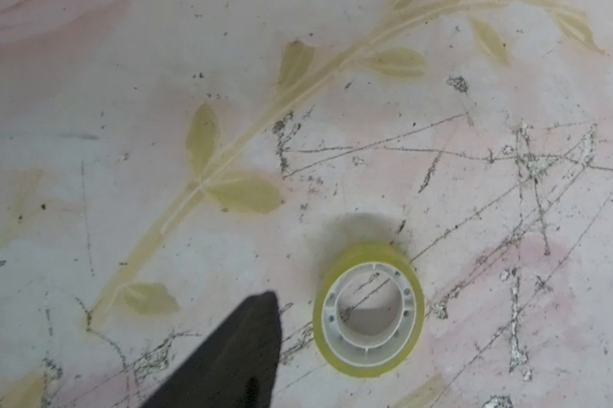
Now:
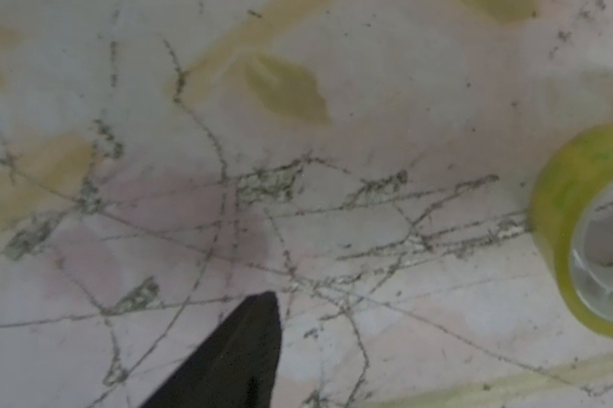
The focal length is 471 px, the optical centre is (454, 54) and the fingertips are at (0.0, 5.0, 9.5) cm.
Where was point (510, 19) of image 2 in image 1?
[269, 210]
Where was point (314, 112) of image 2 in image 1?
[170, 306]
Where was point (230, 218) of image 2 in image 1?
[134, 391]
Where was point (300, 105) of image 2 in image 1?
[160, 305]
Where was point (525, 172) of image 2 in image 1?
[308, 293]
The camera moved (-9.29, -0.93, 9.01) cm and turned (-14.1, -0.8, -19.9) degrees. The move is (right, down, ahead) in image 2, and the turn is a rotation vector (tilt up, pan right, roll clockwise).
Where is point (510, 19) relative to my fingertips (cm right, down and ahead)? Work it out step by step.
In image 1: (269, 210)
Lens distortion: small
With the camera's turn undone = (269, 210) rotated by (14.1, 0.8, 19.9) degrees = (261, 23)
Parallax in x = 261 - 510 = -249 px
Pixels from centre = 261 - 454 = -193 px
Depth = (focal length * move right - pixels from centre * move ahead) / parallax = (471 * (-9.29) - (-193) * 9.01) / (-249) = (-4375.59 - (-1738.93)) / (-249) = -2636.66 / (-249) = 10.6 cm
Right of the camera = (x - centre x) * depth / focal length = (510 - 454) * 10.6 / 471 = 1.3 cm
Down from the camera = (y - centre y) * depth / focal length = (19 - 54) * 10.6 / 471 = -0.8 cm
Offset = (right, down, depth) - fingertips = (1.3, -0.8, 10.6) - (0.0, 5.0, 9.5) = (1.3, -5.8, 1.1) cm
If I closed now, would that point be between the fingertips? no
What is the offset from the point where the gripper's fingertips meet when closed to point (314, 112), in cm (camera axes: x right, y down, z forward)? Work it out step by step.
In image 1: (170, 306)
Lens distortion: small
With the camera's turn undone = (170, 306) rotated by (14.1, 0.8, 19.9) degrees = (153, 74)
Parallax in x = 153 - 314 = -161 px
Pixels from centre = 153 - 454 = -301 px
Depth = (focal length * move right - pixels from centre * move ahead) / parallax = (471 * (-9.29) - (-301) * 9.01) / (-161) = (-4375.59 - (-2712.01)) / (-161) = -1663.58 / (-161) = 10.3 cm
Right of the camera = (x - centre x) * depth / focal length = (314 - 454) * 10.3 / 471 = -3.1 cm
Down from the camera = (y - centre y) * depth / focal length = (112 - 54) * 10.3 / 471 = 1.3 cm
Offset = (right, down, depth) - fingertips = (-3.1, 1.3, 10.3) - (0.0, 5.0, 9.5) = (-3.1, -3.7, 0.8) cm
If I closed now, would that point be between the fingertips? no
